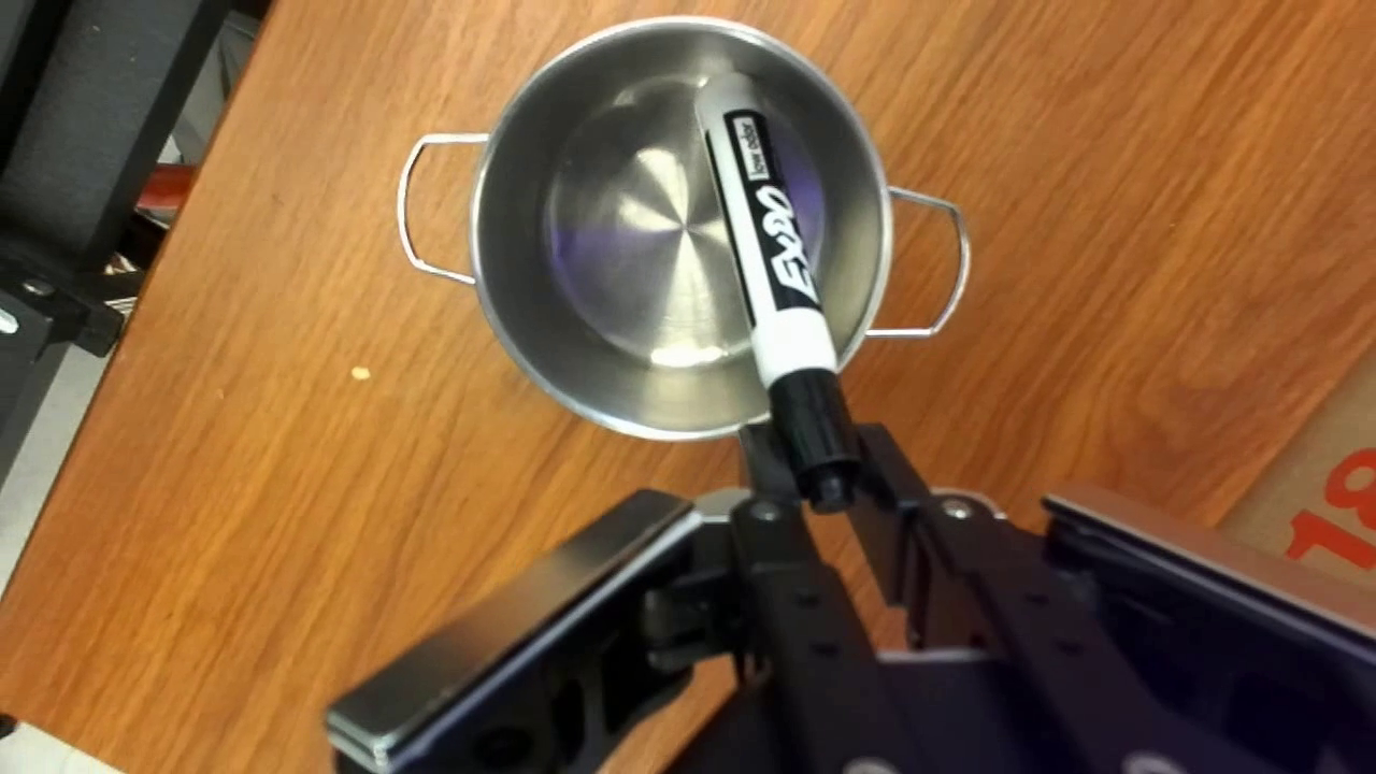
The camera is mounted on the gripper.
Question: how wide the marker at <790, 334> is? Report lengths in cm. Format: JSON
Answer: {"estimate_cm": 1.6}

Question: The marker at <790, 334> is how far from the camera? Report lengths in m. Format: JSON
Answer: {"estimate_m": 0.164}

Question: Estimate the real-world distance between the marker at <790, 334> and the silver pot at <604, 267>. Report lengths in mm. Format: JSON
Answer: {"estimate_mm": 83}

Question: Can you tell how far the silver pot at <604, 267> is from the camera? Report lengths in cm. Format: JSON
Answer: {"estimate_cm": 22.9}

